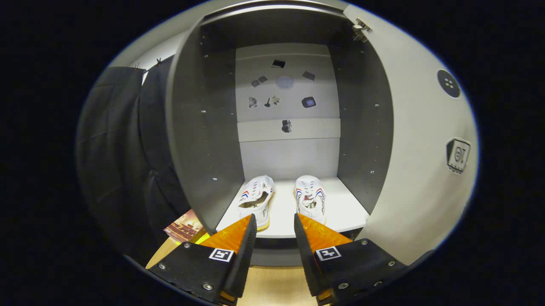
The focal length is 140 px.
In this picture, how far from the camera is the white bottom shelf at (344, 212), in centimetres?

27.5 centimetres

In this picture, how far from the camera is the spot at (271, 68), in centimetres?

38.5 centimetres

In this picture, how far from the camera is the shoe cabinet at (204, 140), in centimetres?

25.3 centimetres

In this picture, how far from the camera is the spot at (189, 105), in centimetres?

19.5 centimetres

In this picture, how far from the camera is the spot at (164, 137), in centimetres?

61.3 centimetres

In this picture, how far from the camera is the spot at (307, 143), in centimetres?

45.8 centimetres

